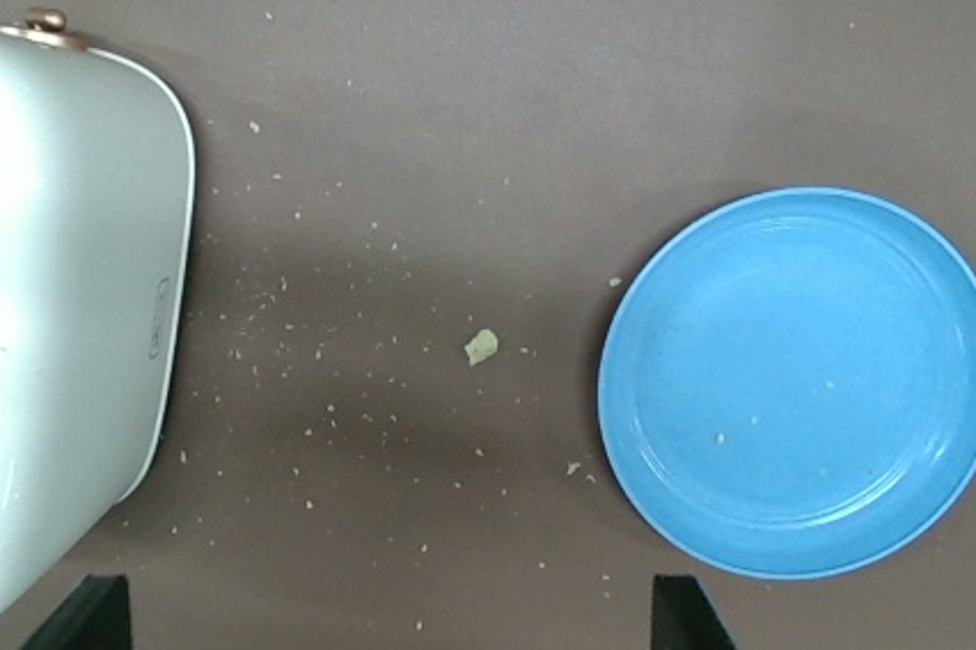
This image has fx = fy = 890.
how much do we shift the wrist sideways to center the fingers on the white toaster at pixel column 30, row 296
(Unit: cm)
12.8 left
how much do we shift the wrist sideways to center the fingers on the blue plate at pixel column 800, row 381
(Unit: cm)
18.9 right
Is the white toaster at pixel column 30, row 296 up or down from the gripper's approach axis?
up
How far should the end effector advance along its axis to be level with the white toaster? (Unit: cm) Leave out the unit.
13.1
